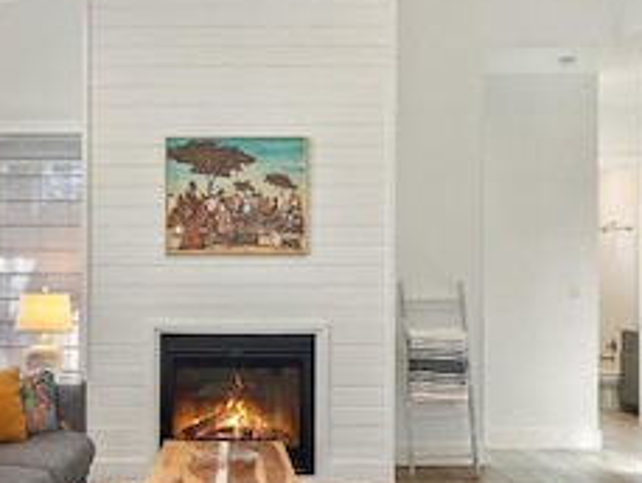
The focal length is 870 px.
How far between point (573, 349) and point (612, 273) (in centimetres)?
354

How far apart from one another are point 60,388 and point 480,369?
3.03 meters

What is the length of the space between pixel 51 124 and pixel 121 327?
5.80ft

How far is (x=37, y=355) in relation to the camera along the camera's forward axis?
545 centimetres

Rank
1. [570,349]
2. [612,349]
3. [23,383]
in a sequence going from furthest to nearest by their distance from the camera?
[612,349] > [570,349] > [23,383]

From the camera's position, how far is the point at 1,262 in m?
6.11

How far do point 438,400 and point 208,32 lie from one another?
273cm

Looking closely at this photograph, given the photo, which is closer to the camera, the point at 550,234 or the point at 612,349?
the point at 550,234

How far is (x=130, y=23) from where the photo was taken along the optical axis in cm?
537

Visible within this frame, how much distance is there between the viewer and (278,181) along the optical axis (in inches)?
210

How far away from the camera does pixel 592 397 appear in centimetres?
684

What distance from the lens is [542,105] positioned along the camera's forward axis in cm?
703

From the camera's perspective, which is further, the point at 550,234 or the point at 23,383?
the point at 550,234

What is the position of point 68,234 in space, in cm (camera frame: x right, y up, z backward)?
(-182, 4, -615)

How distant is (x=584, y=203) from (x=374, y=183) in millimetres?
2347

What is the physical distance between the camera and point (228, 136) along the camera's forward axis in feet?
17.6

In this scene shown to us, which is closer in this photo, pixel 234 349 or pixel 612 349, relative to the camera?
pixel 234 349

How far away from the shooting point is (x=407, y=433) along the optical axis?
5.81m

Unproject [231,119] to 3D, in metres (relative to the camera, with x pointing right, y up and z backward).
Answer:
(-0.56, 0.73, -5.37)

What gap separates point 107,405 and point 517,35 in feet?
12.1

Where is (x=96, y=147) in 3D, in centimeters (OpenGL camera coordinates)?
(-137, 56, -527)

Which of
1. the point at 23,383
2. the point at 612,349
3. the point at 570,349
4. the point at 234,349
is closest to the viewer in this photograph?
the point at 23,383

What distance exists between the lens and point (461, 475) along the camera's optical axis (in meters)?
5.61
